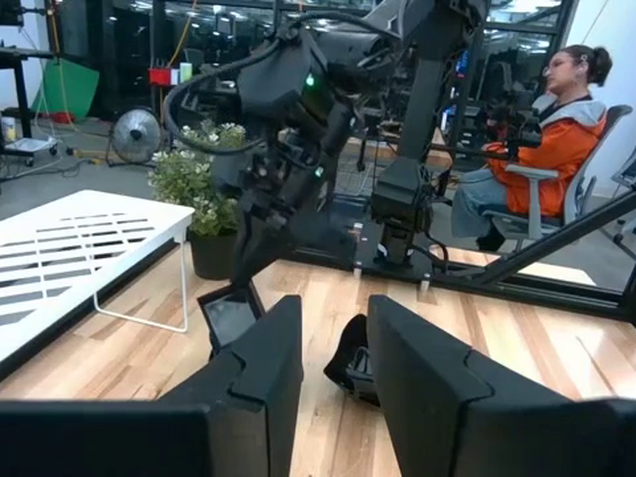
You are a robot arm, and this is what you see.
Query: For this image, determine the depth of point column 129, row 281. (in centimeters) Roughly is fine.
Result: 58 cm
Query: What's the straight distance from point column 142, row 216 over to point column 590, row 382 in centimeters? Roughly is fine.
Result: 52 cm
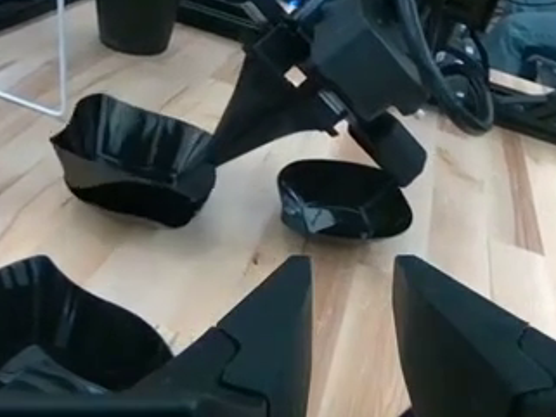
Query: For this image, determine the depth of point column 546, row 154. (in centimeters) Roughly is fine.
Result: 53 cm
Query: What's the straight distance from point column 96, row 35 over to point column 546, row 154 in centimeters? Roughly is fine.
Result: 44 cm
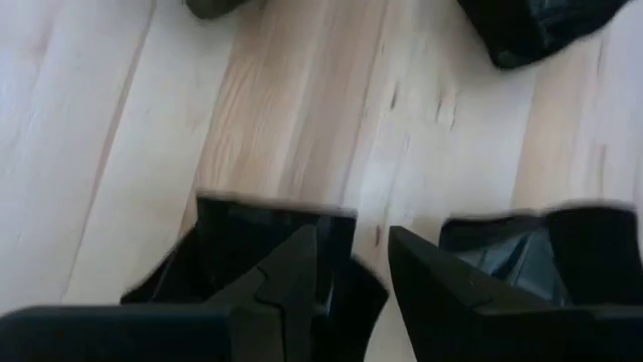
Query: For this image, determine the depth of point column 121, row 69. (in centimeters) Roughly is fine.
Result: 17 cm
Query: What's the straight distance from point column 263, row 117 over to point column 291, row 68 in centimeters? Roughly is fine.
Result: 3 cm
